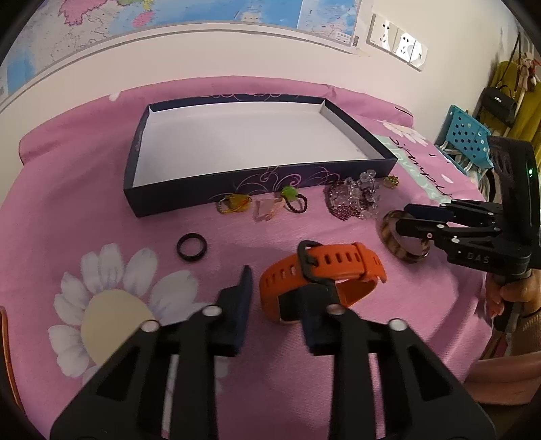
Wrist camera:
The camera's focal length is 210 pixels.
- What's the z-distance of pixel [147, 78] from the camera in cm? A rough figure will do.
= 25
- What's the depth to pixel [261, 55] in cm? A rough figure will do.
= 30
- For this image, is the camera closer to pixel [268, 54] or not, when compared with pixel [302, 289]? Answer yes or no.
= No
- whether pixel [351, 139] is farther from the viewer than pixel [264, 266]
Answer yes or no.
= Yes
- how far away is pixel [265, 302] from the camera in this shot
Give it in cm. A rough figure will do.
= 10
